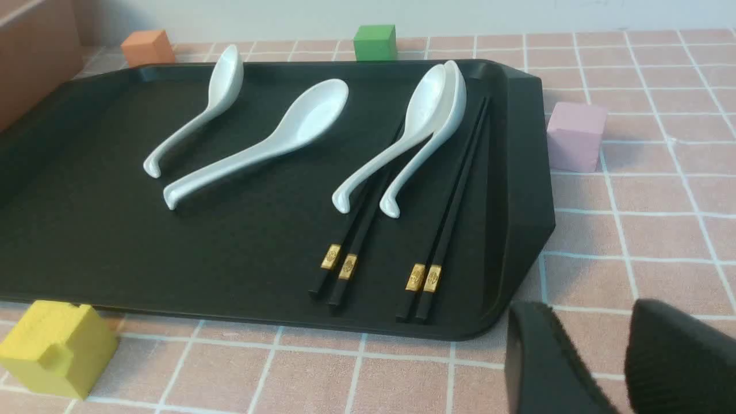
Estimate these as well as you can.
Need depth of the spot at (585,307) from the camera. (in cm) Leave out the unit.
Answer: 28.5
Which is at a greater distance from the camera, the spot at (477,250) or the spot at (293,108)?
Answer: spot at (293,108)
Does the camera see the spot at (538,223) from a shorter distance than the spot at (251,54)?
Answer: yes
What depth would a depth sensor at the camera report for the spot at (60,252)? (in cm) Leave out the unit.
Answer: 36.2
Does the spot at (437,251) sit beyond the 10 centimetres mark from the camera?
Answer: yes
